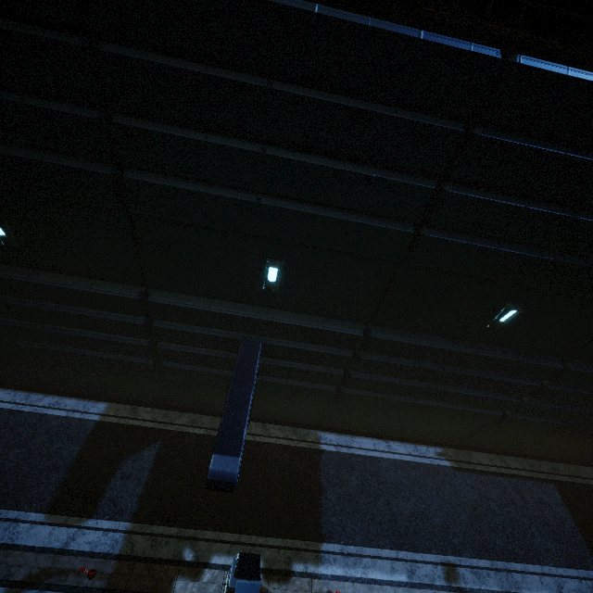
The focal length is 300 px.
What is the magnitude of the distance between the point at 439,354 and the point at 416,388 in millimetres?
1770

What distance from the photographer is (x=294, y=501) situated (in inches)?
391

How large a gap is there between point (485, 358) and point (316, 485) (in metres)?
7.05

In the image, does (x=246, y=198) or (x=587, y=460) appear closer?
(x=246, y=198)

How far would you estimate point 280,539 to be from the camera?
359 inches

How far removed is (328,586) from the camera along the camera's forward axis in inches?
335

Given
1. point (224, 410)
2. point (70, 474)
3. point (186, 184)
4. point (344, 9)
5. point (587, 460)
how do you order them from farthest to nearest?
point (587, 460) → point (70, 474) → point (224, 410) → point (186, 184) → point (344, 9)

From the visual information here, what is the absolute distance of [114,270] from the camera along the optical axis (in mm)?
7312

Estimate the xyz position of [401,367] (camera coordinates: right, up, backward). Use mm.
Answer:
(3159, -2129, -8906)

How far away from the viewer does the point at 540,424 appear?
1066cm

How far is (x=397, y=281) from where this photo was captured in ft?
23.3

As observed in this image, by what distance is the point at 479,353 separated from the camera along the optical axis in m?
8.36

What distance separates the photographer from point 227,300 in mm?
7789

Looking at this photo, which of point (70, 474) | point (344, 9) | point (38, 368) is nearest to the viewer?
point (344, 9)

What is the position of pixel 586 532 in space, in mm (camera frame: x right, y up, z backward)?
(10605, -8637, -10859)

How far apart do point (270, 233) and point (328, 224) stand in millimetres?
1226

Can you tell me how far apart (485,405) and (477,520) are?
4.29 metres

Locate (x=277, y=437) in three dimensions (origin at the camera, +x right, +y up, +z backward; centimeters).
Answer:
(-73, -544, -1141)

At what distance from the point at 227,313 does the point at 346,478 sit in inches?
304

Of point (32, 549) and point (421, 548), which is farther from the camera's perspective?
point (421, 548)

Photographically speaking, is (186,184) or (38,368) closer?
(186,184)

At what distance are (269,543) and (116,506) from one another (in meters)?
4.79

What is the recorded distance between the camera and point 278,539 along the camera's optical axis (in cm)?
912
